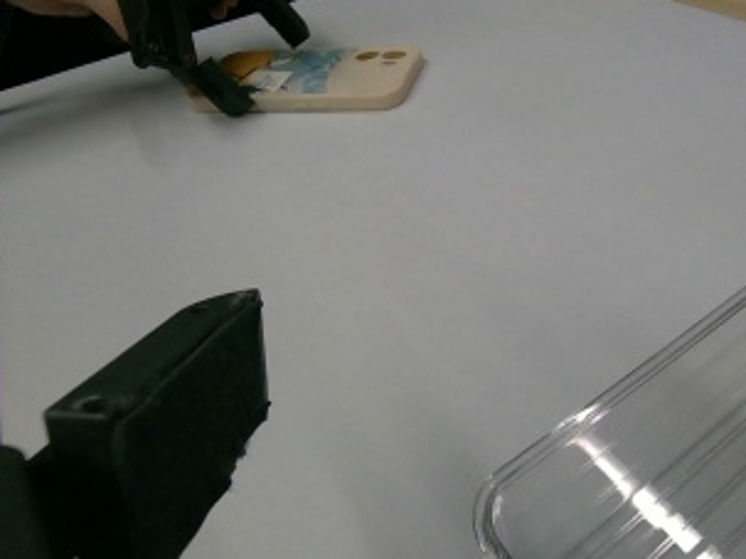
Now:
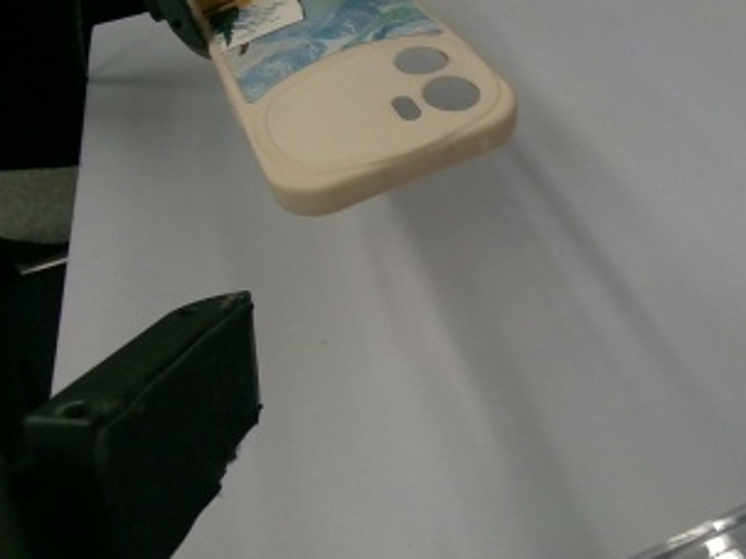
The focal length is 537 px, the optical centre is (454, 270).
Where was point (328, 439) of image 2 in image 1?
[343, 388]
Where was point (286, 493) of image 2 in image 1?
[309, 449]
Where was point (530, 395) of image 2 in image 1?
[542, 300]
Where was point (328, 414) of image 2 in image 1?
[337, 366]
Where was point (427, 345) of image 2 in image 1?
[424, 284]
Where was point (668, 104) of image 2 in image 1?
[588, 65]
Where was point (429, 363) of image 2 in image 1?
[431, 298]
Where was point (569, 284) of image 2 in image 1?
[548, 207]
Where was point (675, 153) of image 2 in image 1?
[607, 97]
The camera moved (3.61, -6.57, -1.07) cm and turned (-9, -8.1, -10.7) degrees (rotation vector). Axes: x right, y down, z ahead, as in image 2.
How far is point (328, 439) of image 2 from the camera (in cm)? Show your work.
In image 1: (343, 388)
Lens distortion: small
Without the rotation = (343, 388) rotated by (9, 8.1, 10.7) degrees = (410, 286)
Shift in y = 286 - 439 = -153 px
Pixels from centre = 286 - 270 = 16 px
Depth = (focal length * move down - pixels from centre * move ahead) / shift = (537 * (-6.57) - 16 * (-1.07)) / (-153) = (-3528.09 - (-17.12)) / (-153) = -3510.97 / (-153) = 22.9 cm
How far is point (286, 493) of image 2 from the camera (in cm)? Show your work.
In image 1: (309, 449)
Lens distortion: small
Without the rotation = (309, 449) rotated by (9, 8.1, 10.7) degrees = (370, 335)
Shift in y = 335 - 493 = -158 px
Pixels from centre = 335 - 270 = 65 px
Depth = (focal length * move down - pixels from centre * move ahead) / shift = (537 * (-6.57) - 65 * (-1.07)) / (-158) = (-3528.09 - (-69.55)) / (-158) = -3458.54 / (-158) = 21.9 cm
